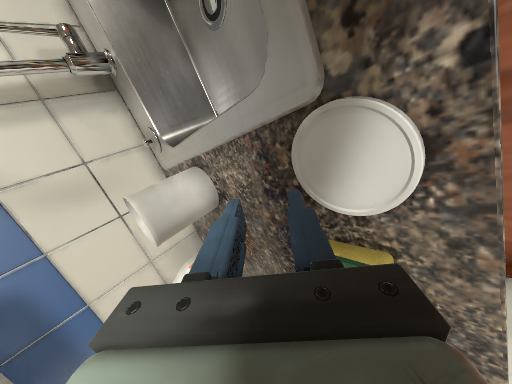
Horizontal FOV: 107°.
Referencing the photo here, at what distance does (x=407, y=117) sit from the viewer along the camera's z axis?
5.32 inches

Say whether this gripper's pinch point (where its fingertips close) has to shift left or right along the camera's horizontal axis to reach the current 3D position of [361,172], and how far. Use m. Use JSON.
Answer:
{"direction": "right", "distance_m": 0.088}

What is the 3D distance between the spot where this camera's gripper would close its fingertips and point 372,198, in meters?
0.103

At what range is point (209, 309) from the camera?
57mm

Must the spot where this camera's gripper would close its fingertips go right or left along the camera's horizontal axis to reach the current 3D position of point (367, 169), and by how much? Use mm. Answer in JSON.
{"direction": "right", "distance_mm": 90}

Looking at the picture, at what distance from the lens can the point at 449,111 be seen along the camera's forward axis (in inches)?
4.82

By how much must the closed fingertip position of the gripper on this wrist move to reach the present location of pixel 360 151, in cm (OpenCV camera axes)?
(8.3, -5.0, 1.1)

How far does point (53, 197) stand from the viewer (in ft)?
1.361

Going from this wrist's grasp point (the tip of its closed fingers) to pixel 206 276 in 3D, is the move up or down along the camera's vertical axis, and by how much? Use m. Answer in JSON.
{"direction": "down", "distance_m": 0.021}

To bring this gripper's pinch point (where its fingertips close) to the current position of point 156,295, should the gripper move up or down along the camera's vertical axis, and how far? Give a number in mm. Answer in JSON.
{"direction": "down", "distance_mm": 21}

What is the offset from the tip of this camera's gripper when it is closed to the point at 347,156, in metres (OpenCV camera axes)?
(0.076, -0.047, 0.020)

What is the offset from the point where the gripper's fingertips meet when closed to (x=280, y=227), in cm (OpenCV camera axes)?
(3.2, 4.3, 15.2)

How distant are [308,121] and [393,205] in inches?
4.20

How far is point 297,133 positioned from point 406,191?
0.353 ft

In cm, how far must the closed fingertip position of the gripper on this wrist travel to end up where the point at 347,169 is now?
9.0

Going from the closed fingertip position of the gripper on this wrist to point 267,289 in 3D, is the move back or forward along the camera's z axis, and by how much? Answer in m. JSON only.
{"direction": "back", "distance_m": 0.094}

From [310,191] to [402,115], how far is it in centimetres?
10.9

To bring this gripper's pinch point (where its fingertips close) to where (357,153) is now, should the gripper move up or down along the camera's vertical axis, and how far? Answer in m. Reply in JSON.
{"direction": "up", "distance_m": 0.048}

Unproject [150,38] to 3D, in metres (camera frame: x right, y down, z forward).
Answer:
(-0.249, -0.363, 0.445)

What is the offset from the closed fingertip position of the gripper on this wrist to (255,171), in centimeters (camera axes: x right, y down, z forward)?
(-0.9, -4.5, 12.8)
